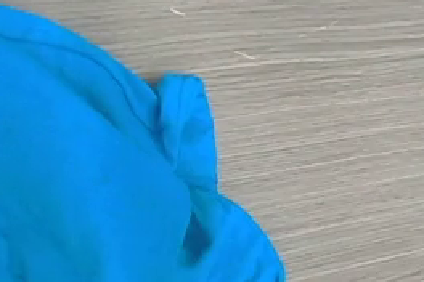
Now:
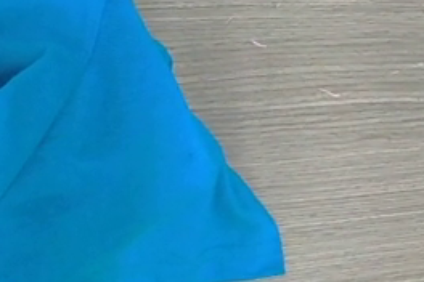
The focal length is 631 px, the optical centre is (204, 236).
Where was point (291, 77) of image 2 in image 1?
[210, 42]
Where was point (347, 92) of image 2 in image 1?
[261, 54]
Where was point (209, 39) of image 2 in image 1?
[132, 8]
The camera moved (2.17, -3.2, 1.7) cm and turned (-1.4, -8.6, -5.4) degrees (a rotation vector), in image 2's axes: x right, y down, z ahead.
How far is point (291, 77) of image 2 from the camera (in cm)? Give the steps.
In image 1: (210, 42)
Lens distortion: small
Without the rotation = (210, 42) rotated by (1.4, 8.6, 5.4) degrees = (325, 28)
Parallax in y = 28 - 77 = -49 px
Pixels from centre = 28 - 236 = -208 px
Depth = (focal length * move down - pixels from centre * move ahead) / parallax = (631 * (-3.2) - (-208) * 1.7) / (-49) = (-2019.2 - (-353.6)) / (-49) = -1665.6 / (-49) = 34.0 cm
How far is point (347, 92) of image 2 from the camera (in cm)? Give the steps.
In image 1: (261, 54)
Lens distortion: small
Without the rotation = (261, 54) rotated by (1.4, 8.6, 5.4) degrees = (378, 43)
Parallax in y = 43 - 92 = -49 px
Pixels from centre = 43 - 236 = -193 px
Depth = (focal length * move down - pixels from centre * move ahead) / parallax = (631 * (-3.2) - (-193) * 1.7) / (-49) = (-2019.2 - (-328.1)) / (-49) = -1691.1 / (-49) = 34.5 cm
